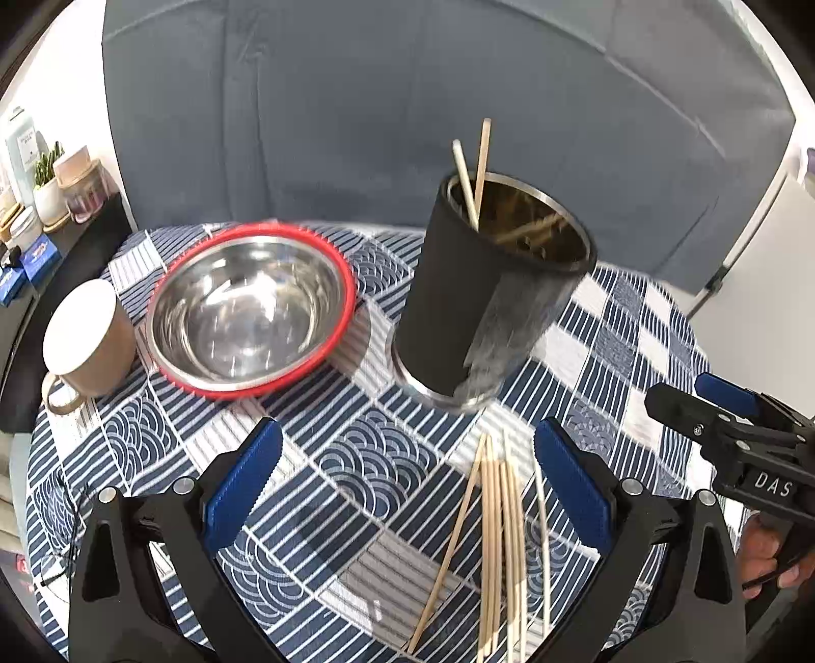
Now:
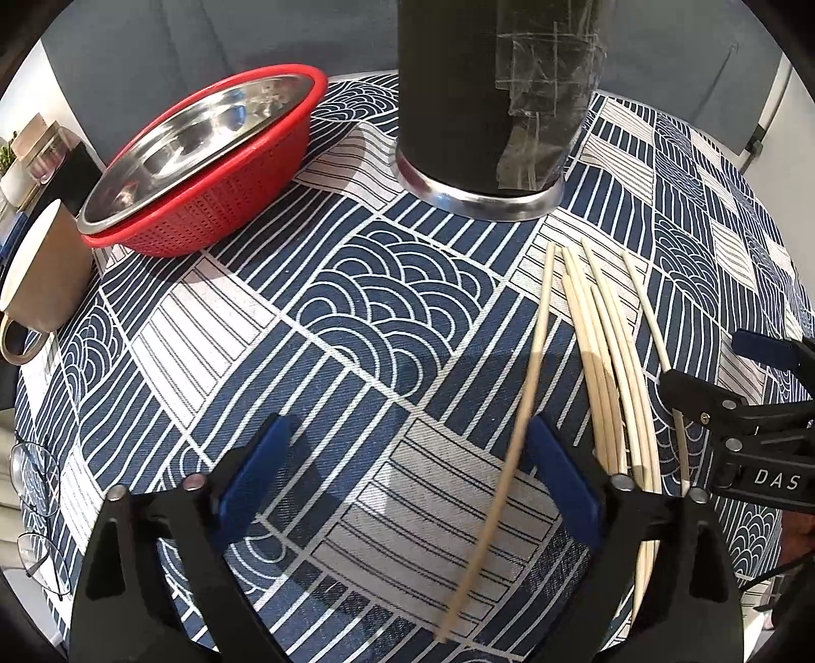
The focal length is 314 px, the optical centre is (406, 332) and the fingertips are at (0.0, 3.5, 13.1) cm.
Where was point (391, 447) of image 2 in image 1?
[368, 543]
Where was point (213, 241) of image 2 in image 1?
[259, 392]
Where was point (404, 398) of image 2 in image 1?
[378, 519]
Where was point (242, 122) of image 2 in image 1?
[283, 277]
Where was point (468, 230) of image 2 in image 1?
[429, 419]
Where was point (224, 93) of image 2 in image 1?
[270, 240]
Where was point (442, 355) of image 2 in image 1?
[401, 499]
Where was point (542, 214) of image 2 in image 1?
[481, 407]
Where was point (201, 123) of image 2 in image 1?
[248, 260]
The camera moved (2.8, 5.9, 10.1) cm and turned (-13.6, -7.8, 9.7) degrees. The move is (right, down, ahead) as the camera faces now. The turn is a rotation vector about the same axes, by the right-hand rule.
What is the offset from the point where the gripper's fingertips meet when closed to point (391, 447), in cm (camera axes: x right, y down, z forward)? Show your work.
Same point in image 1: (368, 543)
Lens distortion: significant, but it mostly cancels in the depth
Without the rotation = (368, 543) rotated by (13.6, 7.8, -9.7) degrees = (439, 448)
Shift in x = 439 − 391 = 48 px
Pixels from centre = 439 − 406 = 33 px
Depth = (focal length × move right − pixels from centre × move ahead) / shift = (314 × 2.8 − 33 × 10.1) / 48 = (879.2 − 333.3) / 48 = 545.9 / 48 = 11.4 cm
Right of the camera ≈ -0.6 cm
Down from the camera ≈ 4.4 cm
From the fingertips = (right, down, depth) − fingertips = (-0.6, 4.4, 11.4) − (0.0, 3.5, 13.1) = (-0.6, 0.9, -1.7) cm
If I closed now, would that point be between the fingertips? yes
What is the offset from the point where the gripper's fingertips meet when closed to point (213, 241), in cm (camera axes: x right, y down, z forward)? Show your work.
Same point in image 1: (259, 392)
Lens distortion: too large to triangulate
Depth ≈ 14.6 cm
Right of the camera ≈ -10.8 cm
Down from the camera ≈ -5.1 cm
From the fingertips = (right, down, depth) − fingertips = (-10.8, -5.1, 14.6) − (0.0, 3.5, 13.1) = (-10.8, -8.6, 1.5) cm
If I closed now, would that point be between the fingertips? no
